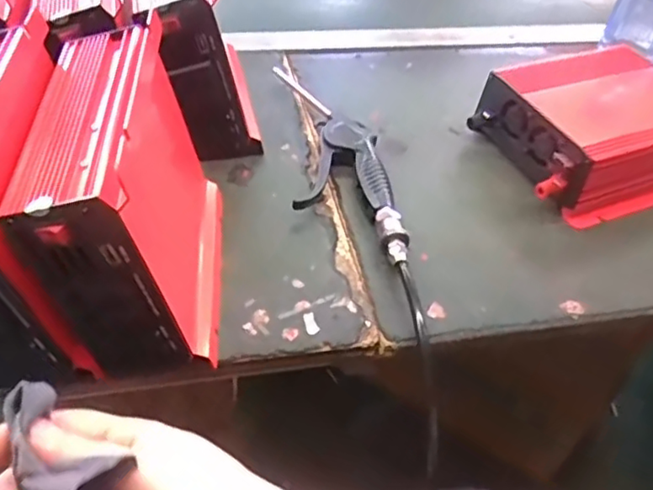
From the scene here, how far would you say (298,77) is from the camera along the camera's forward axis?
65.2 centimetres

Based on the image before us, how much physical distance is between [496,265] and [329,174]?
0.16 meters

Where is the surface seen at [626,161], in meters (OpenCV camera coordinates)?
(0.245, -0.068, 0.519)

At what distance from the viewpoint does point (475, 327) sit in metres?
0.45

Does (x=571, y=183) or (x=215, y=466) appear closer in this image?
(x=215, y=466)

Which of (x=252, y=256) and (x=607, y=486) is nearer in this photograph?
(x=252, y=256)

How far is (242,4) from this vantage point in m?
1.45

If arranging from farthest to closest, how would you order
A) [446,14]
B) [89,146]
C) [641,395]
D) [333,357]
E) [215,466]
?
[641,395], [446,14], [333,357], [89,146], [215,466]

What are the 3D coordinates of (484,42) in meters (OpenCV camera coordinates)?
(0.186, -0.238, 0.748)

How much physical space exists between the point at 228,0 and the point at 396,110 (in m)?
0.96

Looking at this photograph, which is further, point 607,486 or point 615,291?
point 607,486

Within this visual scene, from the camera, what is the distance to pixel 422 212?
1.720ft

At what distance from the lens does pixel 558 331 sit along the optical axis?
468 millimetres

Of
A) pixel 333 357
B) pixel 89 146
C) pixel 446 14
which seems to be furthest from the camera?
pixel 446 14

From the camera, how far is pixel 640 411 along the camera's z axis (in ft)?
4.37

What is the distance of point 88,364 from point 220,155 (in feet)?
0.75

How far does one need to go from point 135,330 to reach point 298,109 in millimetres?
314

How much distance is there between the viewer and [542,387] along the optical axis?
134.0 centimetres

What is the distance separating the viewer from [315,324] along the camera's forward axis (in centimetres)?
44.2

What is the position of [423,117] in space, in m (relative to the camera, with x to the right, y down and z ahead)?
(0.098, -0.129, 0.643)

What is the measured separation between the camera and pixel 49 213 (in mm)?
300

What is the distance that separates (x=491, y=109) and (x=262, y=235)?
246mm

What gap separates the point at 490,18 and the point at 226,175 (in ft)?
2.06
